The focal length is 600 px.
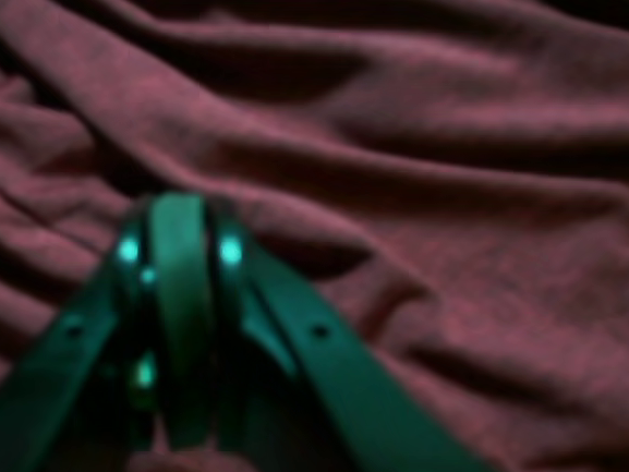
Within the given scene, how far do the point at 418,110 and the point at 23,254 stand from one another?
0.375 ft

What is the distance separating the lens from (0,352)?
13.6cm

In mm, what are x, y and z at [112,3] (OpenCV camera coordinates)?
(-58, -67, 170)

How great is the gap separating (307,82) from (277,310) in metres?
0.11

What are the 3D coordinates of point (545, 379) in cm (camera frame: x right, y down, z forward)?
(5.7, 3.7, 16.1)

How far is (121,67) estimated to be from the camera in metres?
0.16

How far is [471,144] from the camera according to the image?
18.0 centimetres

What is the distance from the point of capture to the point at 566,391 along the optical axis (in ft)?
0.53

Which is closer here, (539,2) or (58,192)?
(58,192)

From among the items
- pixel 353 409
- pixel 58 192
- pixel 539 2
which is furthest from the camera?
pixel 539 2

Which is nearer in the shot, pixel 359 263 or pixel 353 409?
pixel 353 409

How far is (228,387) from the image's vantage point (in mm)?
93

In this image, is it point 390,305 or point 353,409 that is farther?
point 390,305

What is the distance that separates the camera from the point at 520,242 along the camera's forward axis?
177mm

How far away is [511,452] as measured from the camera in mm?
155

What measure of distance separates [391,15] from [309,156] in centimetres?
5.3

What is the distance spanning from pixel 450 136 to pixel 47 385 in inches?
5.48

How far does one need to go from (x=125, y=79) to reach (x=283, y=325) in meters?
0.11

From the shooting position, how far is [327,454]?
2.67 inches

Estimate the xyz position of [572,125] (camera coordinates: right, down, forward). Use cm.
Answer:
(7.0, -3.0, 18.5)

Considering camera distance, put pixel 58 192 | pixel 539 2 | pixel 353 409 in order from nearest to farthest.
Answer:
1. pixel 353 409
2. pixel 58 192
3. pixel 539 2

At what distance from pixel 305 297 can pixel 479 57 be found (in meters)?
0.12

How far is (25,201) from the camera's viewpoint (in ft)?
0.48
